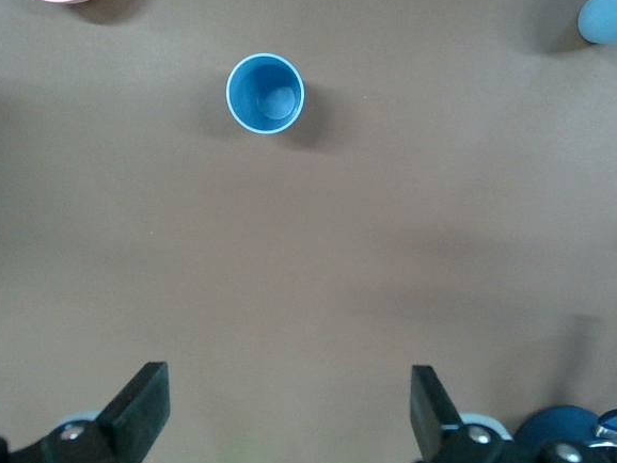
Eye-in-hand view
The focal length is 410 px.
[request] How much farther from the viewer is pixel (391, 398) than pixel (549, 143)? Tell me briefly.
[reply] Something like 10.8 cm.
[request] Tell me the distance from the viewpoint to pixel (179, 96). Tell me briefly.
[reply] The camera is 52.3 cm from pixel (179, 96).
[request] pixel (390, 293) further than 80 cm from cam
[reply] nope
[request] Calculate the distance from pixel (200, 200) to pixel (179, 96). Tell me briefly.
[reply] Roughly 13.4 cm in a straight line.
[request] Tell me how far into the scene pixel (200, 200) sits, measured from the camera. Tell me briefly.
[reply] That's 55.8 cm.
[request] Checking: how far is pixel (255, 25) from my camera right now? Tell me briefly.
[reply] I'd estimate 49.7 cm.
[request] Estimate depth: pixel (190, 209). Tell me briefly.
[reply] About 56.1 cm from the camera.
